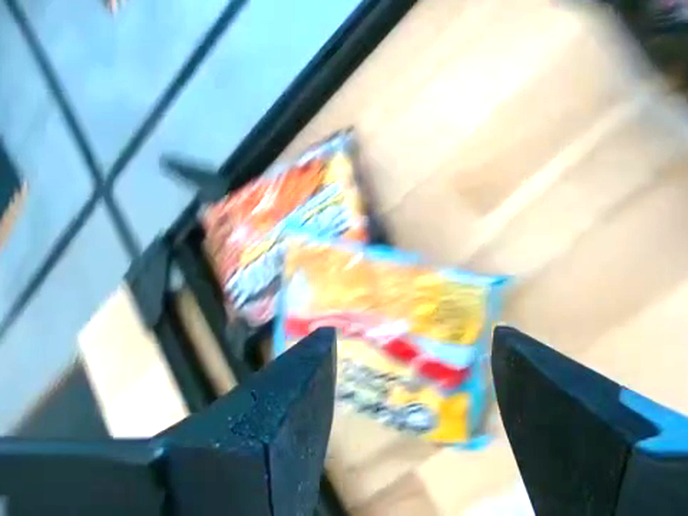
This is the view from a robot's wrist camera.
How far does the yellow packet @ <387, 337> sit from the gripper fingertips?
143 millimetres away.
